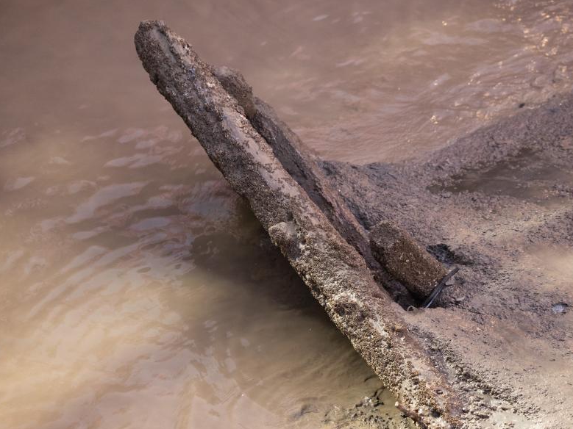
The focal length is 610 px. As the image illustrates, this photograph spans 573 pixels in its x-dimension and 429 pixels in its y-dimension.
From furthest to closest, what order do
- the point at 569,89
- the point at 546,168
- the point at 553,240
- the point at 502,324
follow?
the point at 569,89 → the point at 546,168 → the point at 553,240 → the point at 502,324

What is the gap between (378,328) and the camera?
8.07ft

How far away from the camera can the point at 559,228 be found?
10.7ft

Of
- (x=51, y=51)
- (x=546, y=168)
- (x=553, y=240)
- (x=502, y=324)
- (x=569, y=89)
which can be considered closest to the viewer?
(x=502, y=324)

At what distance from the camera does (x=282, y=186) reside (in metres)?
2.87

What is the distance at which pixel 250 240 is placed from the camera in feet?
12.6

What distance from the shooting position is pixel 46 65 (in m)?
5.48

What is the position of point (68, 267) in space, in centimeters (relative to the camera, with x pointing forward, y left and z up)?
(381, 134, -33)

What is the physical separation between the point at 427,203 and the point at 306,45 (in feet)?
8.76

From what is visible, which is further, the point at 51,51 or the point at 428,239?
the point at 51,51

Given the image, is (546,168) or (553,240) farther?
(546,168)

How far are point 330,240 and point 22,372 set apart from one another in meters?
1.76

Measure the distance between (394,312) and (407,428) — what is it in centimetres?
48

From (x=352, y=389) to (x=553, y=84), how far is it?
3.31 meters

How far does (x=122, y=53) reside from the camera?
18.4ft

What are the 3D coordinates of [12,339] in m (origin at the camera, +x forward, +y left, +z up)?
(3.36, 1.48, -0.68)

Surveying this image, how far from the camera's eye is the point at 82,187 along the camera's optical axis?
440 centimetres

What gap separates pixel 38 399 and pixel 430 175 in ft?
8.93

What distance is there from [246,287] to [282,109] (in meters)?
2.11

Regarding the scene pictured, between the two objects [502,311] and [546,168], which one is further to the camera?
[546,168]

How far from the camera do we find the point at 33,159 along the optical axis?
4640 mm

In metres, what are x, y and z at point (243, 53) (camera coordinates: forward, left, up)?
(5.69, 0.40, 1.49)

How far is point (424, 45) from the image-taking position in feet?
18.5
